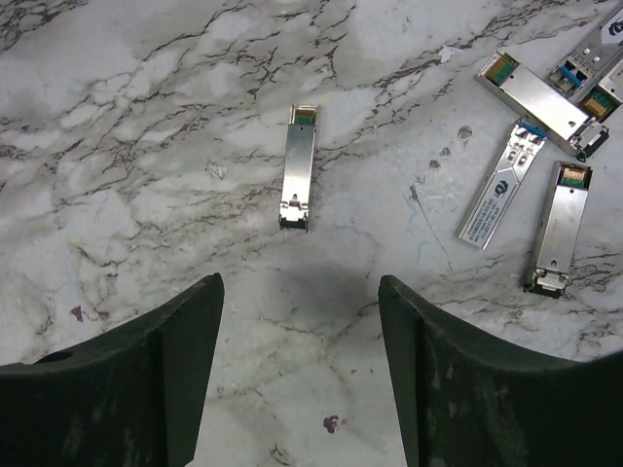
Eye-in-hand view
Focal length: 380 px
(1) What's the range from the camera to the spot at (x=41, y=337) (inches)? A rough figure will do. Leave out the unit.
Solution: 9
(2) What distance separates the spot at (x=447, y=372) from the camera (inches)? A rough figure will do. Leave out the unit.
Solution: 3
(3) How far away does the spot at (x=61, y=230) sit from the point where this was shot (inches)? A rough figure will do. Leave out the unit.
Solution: 8
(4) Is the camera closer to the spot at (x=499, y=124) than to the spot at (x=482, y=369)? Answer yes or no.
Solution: No.
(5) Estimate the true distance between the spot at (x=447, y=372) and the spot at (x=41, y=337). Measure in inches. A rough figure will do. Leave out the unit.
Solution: 9
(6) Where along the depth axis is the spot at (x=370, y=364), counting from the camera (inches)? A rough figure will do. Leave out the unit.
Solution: 7
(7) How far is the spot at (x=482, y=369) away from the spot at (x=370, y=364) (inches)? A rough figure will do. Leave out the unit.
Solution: 5
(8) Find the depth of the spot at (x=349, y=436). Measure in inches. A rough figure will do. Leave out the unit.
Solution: 8
